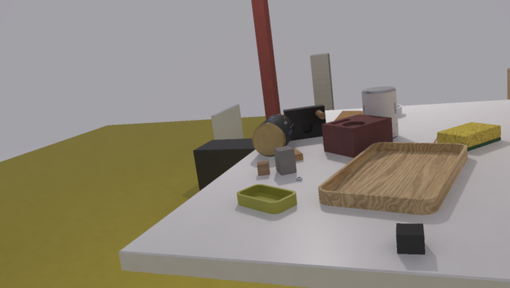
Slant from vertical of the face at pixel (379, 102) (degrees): 0
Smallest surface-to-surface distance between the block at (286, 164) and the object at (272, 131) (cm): 9
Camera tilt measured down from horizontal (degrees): 13
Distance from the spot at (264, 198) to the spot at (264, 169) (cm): 14
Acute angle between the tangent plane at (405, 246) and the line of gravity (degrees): 0
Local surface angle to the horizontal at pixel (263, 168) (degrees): 90
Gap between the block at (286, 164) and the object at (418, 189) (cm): 10
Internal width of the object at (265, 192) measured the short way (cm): 5
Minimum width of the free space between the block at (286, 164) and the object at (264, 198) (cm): 10
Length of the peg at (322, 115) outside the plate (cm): 4
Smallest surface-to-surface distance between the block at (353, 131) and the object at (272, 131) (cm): 8
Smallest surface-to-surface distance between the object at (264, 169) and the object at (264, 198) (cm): 10
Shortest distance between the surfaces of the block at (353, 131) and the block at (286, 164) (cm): 12
